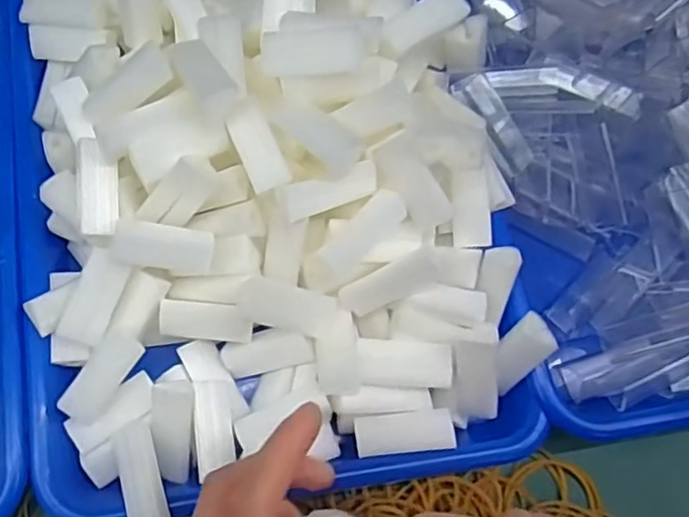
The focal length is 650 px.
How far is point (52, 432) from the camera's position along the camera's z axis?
289 mm

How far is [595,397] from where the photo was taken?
0.344 meters

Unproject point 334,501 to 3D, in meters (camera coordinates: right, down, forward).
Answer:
(-0.007, 0.117, 0.317)

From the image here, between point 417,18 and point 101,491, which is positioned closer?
point 101,491

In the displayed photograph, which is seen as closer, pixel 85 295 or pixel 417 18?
pixel 85 295

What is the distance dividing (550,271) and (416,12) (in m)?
0.160

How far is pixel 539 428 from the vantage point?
12.85 inches

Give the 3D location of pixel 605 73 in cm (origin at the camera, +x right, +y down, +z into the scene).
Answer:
(13.4, -9.7, 36.4)

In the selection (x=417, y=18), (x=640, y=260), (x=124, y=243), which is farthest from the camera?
(x=640, y=260)

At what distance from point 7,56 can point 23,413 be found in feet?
0.640

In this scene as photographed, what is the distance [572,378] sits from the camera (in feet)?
1.164

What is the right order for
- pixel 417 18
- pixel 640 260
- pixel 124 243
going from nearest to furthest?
1. pixel 124 243
2. pixel 417 18
3. pixel 640 260

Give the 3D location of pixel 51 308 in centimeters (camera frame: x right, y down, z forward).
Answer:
(-13.7, 2.3, 28.7)

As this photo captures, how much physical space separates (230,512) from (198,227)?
5.36 inches

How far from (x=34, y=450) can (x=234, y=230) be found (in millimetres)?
136

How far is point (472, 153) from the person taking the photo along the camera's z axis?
292 mm

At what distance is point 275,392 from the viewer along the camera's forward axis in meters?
0.319

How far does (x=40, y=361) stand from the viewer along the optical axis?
0.963ft

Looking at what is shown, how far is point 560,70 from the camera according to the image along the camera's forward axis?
37.3 centimetres

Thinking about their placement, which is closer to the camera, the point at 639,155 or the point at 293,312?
the point at 293,312

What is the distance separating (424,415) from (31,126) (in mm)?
250

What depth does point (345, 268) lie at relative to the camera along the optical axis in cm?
30.5
